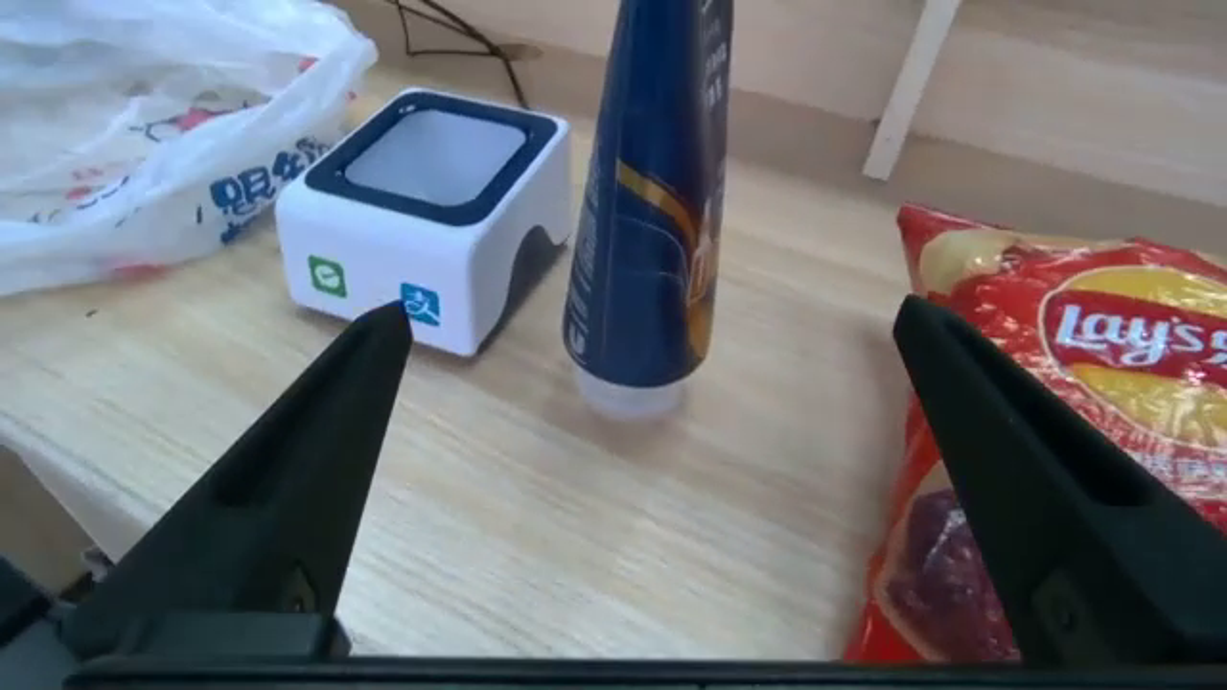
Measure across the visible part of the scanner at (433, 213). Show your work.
True span ≈ 12.3 cm
Edge pixels: (303, 173), (559, 252)
Apparent span = sqrt((559 - 303)^2 + (252 - 173)^2) = 268 px
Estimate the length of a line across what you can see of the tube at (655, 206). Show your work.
True span ≈ 4.5 cm
Edge pixels: (583, 198), (722, 214)
Apparent span = sqrt((722 - 583)^2 + (214 - 198)^2) = 140 px
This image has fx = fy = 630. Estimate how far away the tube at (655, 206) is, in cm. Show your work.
Distance = focal length * true span / apparent span = 630 * 4.5 / 140 = 20.2 cm
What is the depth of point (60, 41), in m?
0.431
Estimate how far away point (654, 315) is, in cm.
21.3
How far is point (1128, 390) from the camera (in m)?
0.186
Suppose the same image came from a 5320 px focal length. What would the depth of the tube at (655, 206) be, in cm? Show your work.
Distance = focal length * true span / apparent span = 5320 * 4.5 / 140 = 171.0 cm
